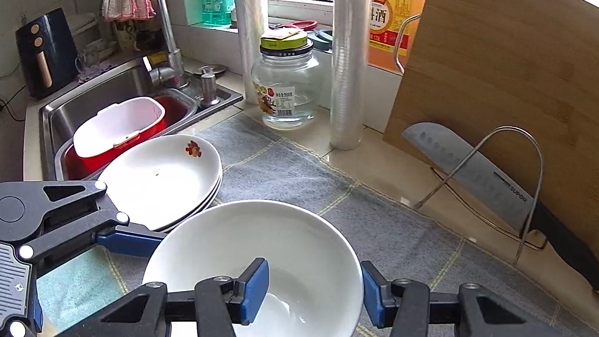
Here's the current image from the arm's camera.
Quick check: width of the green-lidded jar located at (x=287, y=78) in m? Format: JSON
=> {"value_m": 0.106}
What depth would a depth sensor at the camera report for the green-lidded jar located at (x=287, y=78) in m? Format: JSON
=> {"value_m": 0.438}
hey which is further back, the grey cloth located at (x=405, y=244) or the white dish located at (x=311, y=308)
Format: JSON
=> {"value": "grey cloth"}
